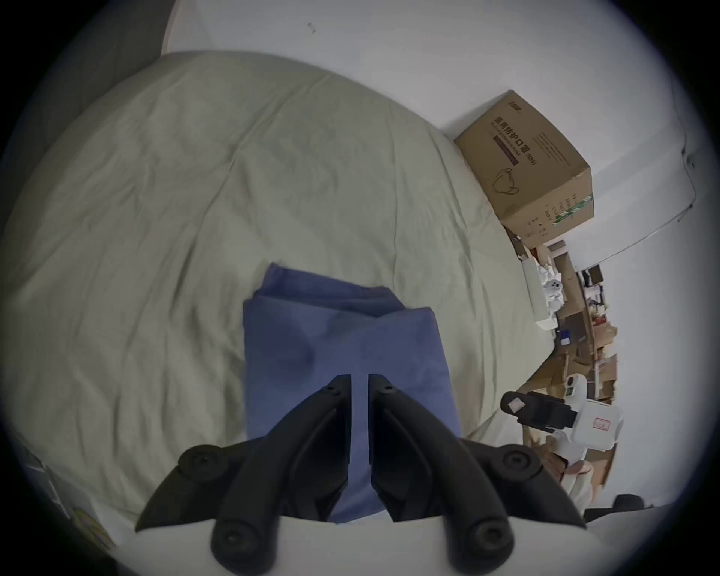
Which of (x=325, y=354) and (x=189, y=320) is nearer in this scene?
(x=189, y=320)

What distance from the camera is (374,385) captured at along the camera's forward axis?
9.3cm

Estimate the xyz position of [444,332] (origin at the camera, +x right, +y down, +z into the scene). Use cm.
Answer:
(12.8, 6.6, 30.5)

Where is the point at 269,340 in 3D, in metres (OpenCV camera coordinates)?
(-0.082, 0.047, 0.179)

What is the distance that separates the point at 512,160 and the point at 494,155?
105 millimetres

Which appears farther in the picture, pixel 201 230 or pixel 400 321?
pixel 400 321

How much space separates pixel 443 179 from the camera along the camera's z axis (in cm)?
53.7

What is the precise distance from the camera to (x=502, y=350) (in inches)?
15.68

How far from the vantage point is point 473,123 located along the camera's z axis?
82.6cm

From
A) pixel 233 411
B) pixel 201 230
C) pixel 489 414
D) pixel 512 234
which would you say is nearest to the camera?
pixel 233 411

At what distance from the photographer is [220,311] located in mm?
164

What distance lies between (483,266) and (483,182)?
2.085 feet

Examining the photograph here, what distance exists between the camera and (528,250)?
3.288ft

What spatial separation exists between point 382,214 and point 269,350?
254 millimetres

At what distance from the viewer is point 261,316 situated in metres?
0.182

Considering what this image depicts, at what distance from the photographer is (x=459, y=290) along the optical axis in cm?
36.3

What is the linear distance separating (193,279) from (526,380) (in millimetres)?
740

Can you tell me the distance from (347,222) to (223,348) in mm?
211

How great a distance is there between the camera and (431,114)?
795 millimetres

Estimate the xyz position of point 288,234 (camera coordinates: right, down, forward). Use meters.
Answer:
(-0.080, -0.061, 0.224)

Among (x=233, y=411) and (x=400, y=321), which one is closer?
(x=233, y=411)

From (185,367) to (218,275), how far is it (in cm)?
9.0

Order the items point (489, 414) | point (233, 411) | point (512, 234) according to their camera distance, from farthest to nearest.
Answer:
1. point (512, 234)
2. point (489, 414)
3. point (233, 411)
